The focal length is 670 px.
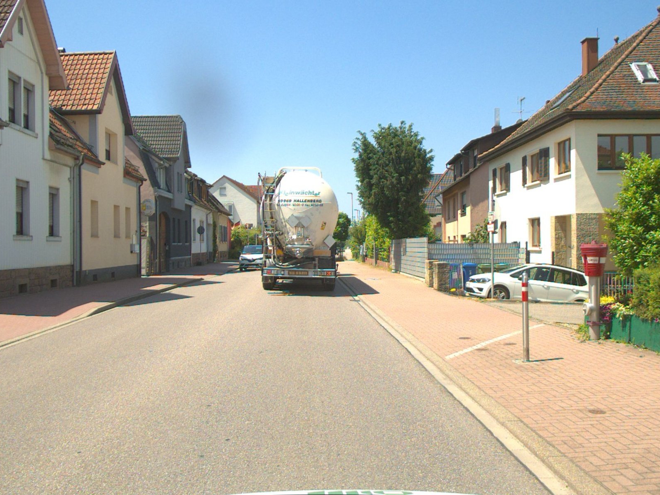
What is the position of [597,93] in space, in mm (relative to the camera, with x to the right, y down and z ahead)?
(10070, -5538, 25127)

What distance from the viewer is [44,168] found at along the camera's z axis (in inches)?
826

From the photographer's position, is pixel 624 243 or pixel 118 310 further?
pixel 624 243

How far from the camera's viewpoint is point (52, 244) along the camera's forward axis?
2165 centimetres

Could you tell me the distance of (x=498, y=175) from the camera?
3494 centimetres

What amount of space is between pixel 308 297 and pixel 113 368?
11790mm

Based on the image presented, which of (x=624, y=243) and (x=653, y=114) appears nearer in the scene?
(x=624, y=243)

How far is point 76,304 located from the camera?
1698 cm

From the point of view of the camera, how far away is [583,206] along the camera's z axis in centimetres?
2458

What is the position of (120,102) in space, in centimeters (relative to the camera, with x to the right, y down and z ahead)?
(-926, -608, 2931)

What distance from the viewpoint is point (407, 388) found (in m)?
7.27

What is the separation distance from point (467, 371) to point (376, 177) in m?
26.2

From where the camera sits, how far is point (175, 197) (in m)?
41.2

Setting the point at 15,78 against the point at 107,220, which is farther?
the point at 107,220

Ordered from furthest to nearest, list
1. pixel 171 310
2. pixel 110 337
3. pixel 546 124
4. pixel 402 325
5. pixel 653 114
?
pixel 546 124 → pixel 653 114 → pixel 171 310 → pixel 402 325 → pixel 110 337

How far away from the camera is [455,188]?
160 ft

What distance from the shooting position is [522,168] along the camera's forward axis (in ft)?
101

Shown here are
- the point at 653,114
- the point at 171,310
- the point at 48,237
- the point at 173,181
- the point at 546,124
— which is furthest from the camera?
the point at 173,181

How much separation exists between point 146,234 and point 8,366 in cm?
2847

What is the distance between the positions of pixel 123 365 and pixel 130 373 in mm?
713

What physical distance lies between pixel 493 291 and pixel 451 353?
1275 cm

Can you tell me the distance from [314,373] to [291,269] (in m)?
12.3

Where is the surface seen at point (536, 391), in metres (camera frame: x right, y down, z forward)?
(2.10, 1.39, 6.79)
